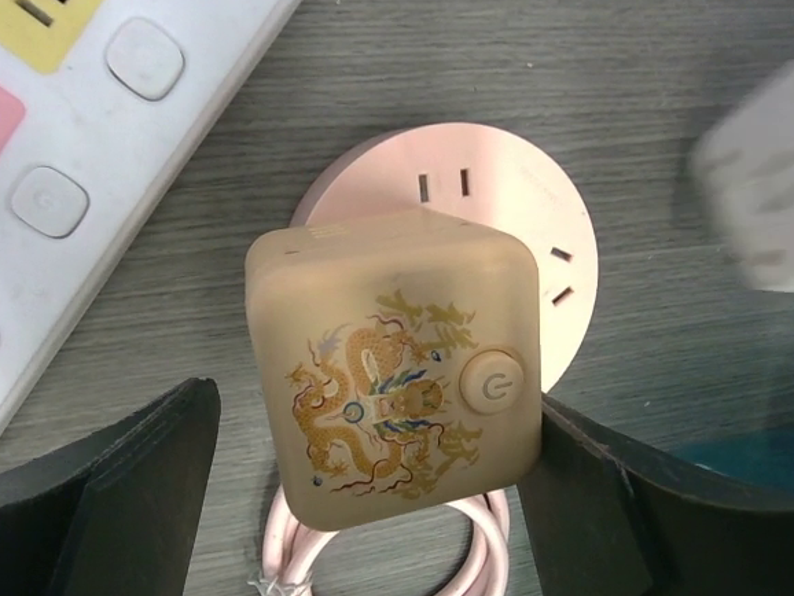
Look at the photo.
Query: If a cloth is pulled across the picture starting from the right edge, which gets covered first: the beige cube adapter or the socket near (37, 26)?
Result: the beige cube adapter
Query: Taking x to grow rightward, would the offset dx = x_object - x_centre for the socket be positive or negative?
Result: negative
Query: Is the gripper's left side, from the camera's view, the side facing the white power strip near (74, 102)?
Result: yes
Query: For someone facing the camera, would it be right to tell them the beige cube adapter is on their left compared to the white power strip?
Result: yes
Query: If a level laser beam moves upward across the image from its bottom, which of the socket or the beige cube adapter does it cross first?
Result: the beige cube adapter
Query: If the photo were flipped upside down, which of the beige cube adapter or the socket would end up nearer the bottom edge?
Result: the socket
